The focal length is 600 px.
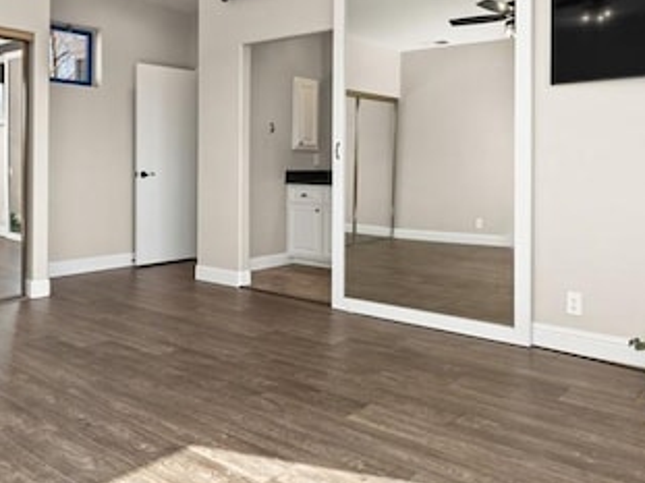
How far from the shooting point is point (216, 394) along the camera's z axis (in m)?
2.91

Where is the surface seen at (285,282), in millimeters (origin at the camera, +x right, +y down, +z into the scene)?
(-334, 350, 5479)

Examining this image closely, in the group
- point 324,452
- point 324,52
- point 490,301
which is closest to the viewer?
point 324,452

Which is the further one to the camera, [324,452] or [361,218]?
[361,218]

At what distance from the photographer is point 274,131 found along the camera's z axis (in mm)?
5932

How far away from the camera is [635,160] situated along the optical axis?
10.5 ft

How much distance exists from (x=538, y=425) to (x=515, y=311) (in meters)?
1.19

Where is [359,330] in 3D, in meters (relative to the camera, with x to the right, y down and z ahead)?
(0.25, 0.57, 4.04)

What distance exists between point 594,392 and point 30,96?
4404 millimetres

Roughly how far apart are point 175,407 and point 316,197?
3.36 m

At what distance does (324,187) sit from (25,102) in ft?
8.71

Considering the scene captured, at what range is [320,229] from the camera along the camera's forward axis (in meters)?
5.90

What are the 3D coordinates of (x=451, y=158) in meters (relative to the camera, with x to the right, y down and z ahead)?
(0.87, -0.57, 4.01)

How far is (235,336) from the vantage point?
386cm

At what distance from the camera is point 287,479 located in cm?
215

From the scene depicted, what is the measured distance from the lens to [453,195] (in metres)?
4.06

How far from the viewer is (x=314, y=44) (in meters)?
5.60

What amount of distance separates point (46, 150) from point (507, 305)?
3.68m

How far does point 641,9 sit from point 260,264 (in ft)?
13.2

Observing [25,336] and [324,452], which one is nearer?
[324,452]

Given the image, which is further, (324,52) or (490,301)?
(324,52)

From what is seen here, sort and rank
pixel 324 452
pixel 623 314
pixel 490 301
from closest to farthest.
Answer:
pixel 324 452 < pixel 623 314 < pixel 490 301

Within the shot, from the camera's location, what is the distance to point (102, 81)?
5.89m
